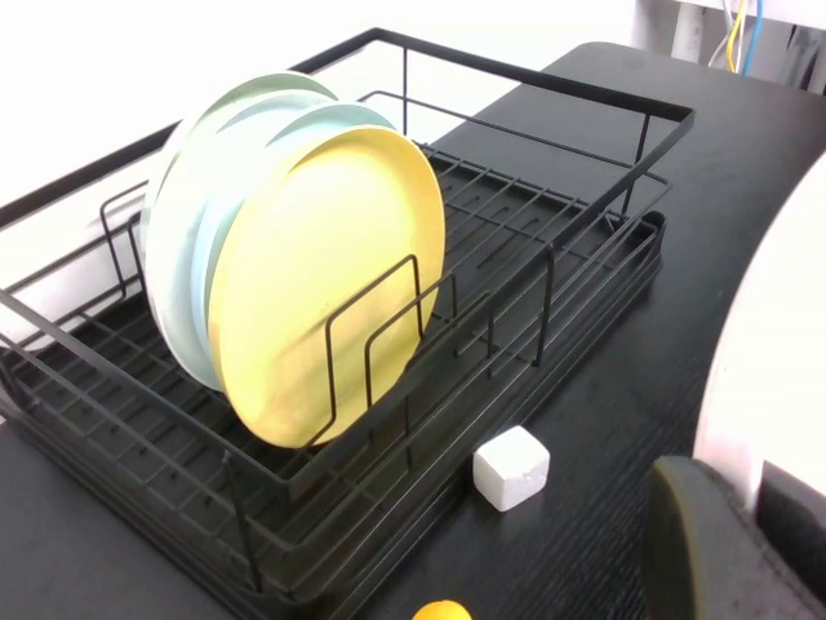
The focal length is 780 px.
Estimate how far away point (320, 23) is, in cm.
67.6
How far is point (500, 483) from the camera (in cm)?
46.6
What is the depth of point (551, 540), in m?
0.465
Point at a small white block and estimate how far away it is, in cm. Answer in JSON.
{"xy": [513, 468], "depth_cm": 46.8}
